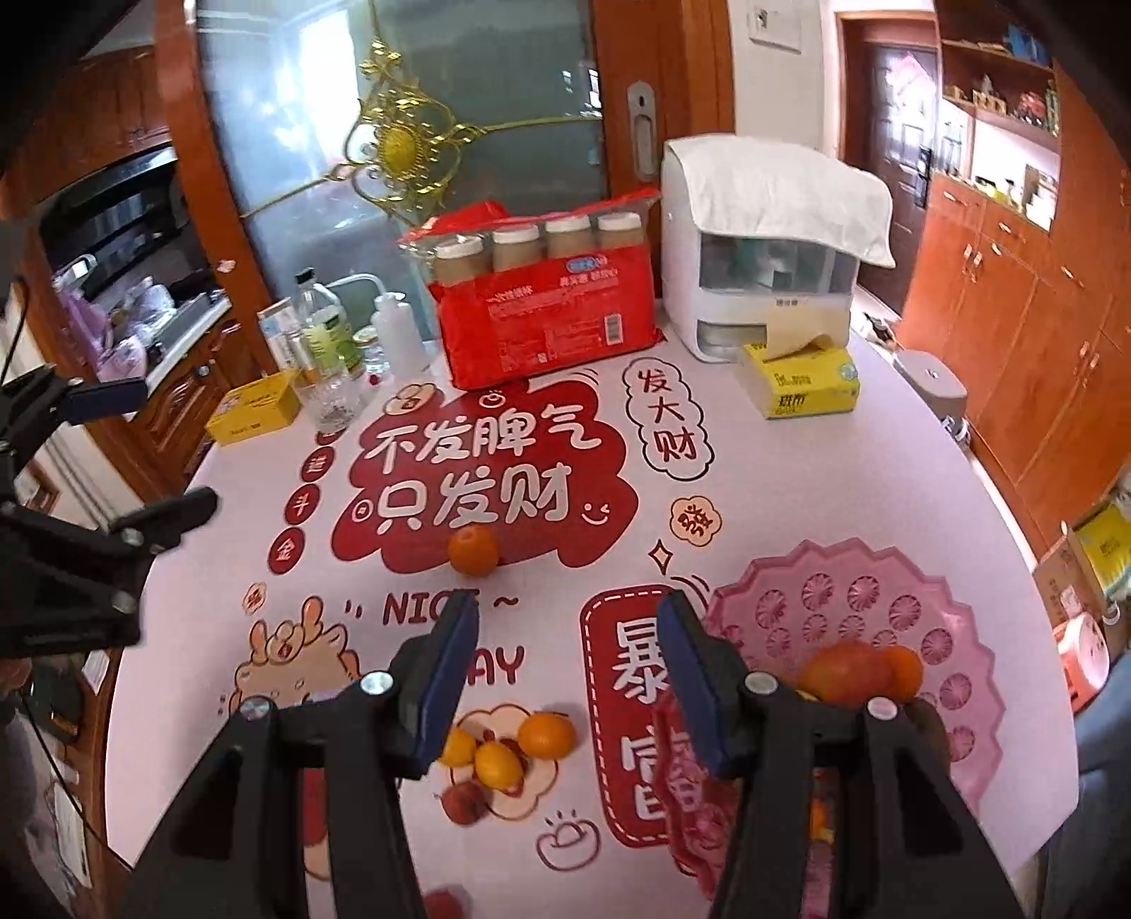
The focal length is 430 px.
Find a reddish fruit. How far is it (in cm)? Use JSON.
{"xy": [464, 803], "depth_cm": 22.7}
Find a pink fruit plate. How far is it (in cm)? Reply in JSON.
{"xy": [912, 601], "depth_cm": 25.2}
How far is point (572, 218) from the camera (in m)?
0.454
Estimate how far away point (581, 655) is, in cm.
32.0
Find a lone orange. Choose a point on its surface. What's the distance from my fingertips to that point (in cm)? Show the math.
Where the fingertips would meet: pixel (570, 605), depth ≈ 12.9 cm
Lone orange: pixel (473, 548), depth ≈ 35.8 cm
Ahead = object depth - fingertip depth = 35.8 - 12.9 = 22.9 cm
Right of the fingertips ≈ -8.0 cm
Down from the fingertips ≈ 1.5 cm
Straight-line distance = sqrt(ahead^2 + right^2 + down^2) = sqrt(22.9^2 + (-8.0)^2 + 1.5^2) = 24.3 cm
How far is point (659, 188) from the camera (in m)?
0.524
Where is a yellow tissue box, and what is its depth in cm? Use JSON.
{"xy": [802, 382], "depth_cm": 43.4}
